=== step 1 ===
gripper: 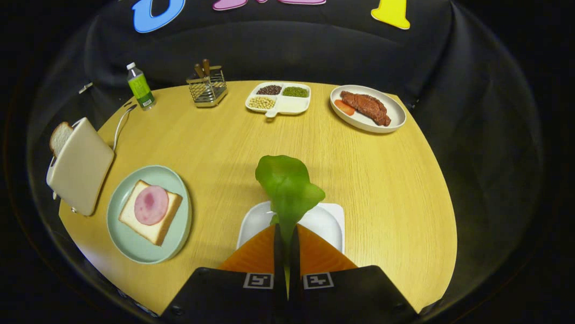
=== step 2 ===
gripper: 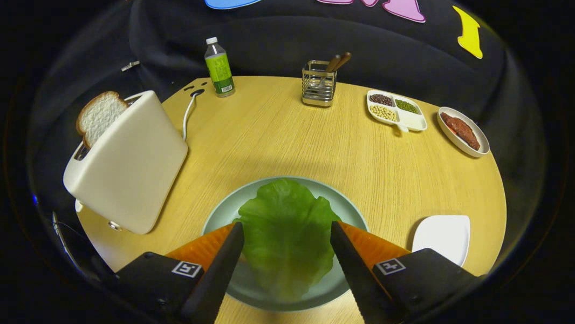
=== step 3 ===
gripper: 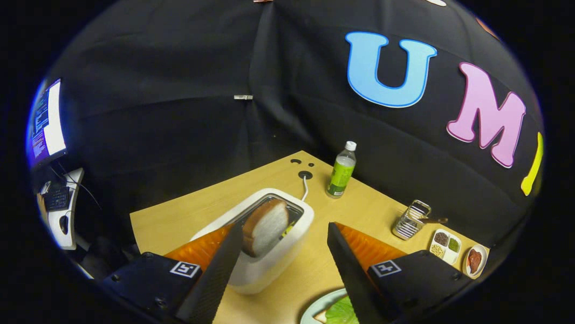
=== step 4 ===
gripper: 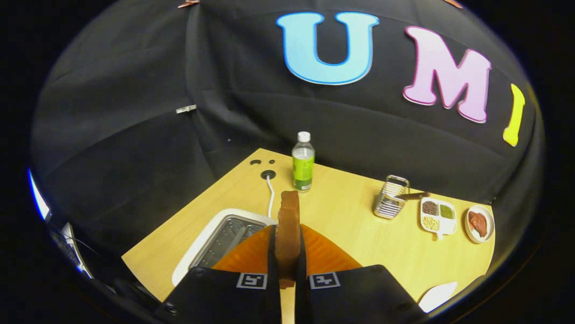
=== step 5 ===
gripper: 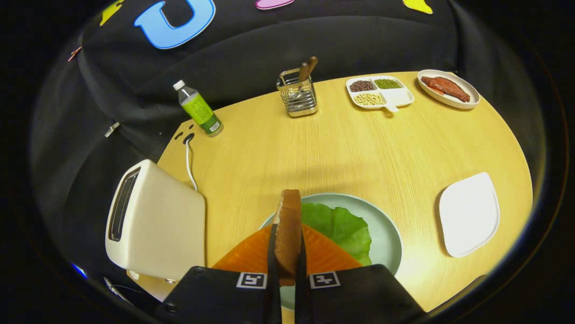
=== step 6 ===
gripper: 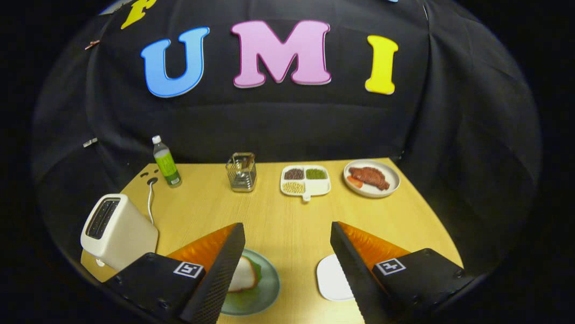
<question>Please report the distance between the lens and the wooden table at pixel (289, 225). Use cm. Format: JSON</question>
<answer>{"estimate_cm": 43.7}</answer>
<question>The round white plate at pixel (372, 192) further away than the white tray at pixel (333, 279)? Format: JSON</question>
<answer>{"estimate": true}</answer>
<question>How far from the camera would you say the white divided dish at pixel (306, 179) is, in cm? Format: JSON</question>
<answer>{"estimate_cm": 58.6}</answer>
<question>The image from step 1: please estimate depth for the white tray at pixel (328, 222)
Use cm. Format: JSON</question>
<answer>{"estimate_cm": 22.7}</answer>
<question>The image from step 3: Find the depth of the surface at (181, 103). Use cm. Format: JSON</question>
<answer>{"estimate_cm": 61.4}</answer>
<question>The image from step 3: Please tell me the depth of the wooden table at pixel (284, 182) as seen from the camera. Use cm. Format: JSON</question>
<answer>{"estimate_cm": 63.6}</answer>
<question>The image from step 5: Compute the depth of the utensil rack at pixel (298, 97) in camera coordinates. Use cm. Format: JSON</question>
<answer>{"estimate_cm": 39.0}</answer>
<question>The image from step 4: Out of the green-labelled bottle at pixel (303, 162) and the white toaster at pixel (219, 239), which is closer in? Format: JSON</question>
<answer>{"estimate": "white toaster"}</answer>
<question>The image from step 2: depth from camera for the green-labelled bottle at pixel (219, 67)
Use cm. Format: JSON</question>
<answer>{"estimate_cm": 40.1}</answer>
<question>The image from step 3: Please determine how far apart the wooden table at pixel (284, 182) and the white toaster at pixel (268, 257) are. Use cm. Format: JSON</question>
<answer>{"estimate_cm": 43.7}</answer>
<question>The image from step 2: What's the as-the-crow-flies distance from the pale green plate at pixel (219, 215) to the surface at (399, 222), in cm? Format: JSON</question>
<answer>{"estimate_cm": 25.3}</answer>
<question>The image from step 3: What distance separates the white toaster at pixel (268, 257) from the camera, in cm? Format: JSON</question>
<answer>{"estimate_cm": 20.3}</answer>
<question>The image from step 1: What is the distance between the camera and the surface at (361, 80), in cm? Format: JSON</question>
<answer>{"estimate_cm": 56.7}</answer>
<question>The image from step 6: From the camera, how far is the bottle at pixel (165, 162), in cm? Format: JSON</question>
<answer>{"estimate_cm": 51.9}</answer>
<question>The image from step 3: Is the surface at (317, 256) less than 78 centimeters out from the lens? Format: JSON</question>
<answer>{"estimate": true}</answer>
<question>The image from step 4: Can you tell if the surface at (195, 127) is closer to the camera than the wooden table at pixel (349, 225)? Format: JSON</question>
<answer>{"estimate": false}</answer>
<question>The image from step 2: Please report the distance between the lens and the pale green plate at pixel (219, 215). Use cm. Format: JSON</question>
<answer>{"estimate_cm": 20.2}</answer>
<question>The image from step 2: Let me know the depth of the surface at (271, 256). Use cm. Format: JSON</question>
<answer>{"estimate_cm": 14.1}</answer>
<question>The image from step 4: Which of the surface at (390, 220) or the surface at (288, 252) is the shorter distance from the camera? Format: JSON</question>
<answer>{"estimate": "surface at (288, 252)"}</answer>
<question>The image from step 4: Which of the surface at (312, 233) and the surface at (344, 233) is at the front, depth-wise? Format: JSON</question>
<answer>{"estimate": "surface at (312, 233)"}</answer>
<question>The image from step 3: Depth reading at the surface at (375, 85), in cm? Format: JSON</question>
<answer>{"estimate_cm": 53.6}</answer>
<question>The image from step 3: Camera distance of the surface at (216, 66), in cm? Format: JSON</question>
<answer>{"estimate_cm": 62.9}</answer>
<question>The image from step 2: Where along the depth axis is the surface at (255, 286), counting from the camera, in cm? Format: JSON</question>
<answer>{"estimate_cm": 15.7}</answer>
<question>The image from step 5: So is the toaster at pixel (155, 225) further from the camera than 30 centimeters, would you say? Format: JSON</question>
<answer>{"estimate": false}</answer>
